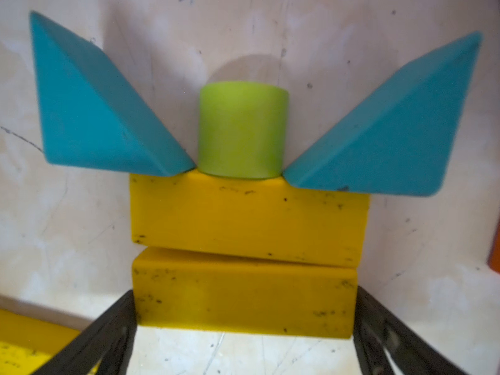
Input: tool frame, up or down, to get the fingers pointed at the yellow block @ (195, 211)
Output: up
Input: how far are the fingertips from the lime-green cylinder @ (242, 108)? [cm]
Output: about 7.8 centimetres
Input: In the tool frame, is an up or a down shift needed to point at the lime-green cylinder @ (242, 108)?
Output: up
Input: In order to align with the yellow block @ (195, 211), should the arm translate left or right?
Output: left
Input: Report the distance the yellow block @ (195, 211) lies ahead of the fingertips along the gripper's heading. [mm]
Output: about 6 millimetres
